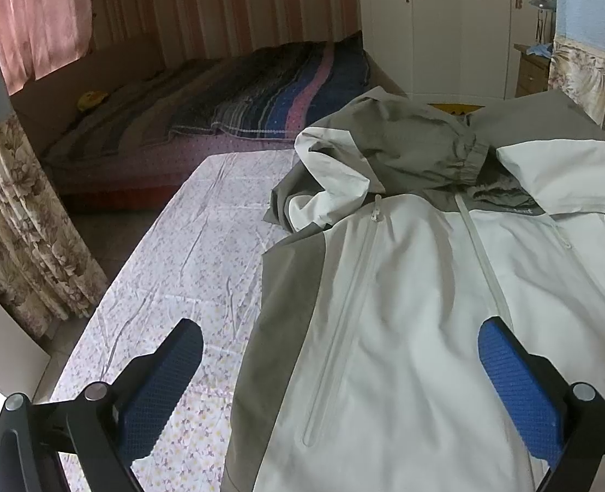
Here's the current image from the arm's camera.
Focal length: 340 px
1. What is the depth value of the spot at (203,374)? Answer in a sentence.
The camera is 0.31 m from the spot at (203,374).
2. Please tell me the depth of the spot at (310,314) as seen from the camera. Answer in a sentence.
I'd estimate 0.30 m.
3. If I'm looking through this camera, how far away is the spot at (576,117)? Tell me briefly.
Around 0.33 m.
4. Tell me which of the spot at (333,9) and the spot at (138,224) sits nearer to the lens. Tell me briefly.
The spot at (138,224), I think.
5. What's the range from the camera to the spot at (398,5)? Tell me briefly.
Looks like 1.97 m.
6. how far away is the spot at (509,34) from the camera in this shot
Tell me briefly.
Roughly 1.89 m.
